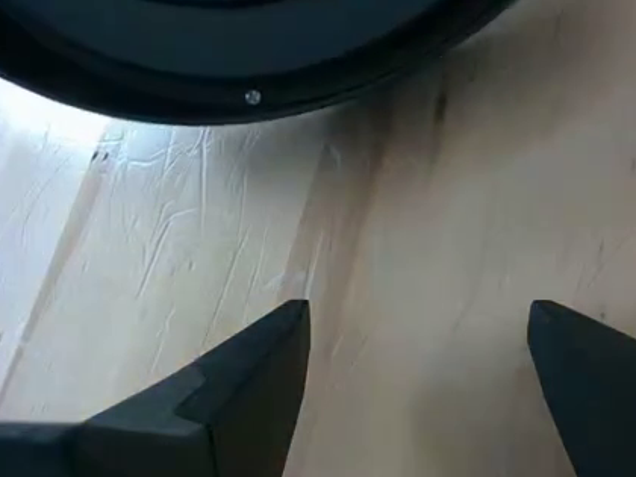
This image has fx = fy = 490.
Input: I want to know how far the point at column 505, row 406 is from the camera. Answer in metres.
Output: Roughly 0.110 metres.
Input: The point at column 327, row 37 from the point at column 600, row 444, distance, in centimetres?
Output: Straight line: 10.7 centimetres.
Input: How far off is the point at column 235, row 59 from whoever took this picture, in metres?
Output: About 0.131 metres from the camera.
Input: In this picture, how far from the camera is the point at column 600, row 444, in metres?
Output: Close to 0.075 metres.
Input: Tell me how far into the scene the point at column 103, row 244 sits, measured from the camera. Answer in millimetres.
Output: That's 175 millimetres.
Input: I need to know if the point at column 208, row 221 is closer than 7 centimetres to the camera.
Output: No
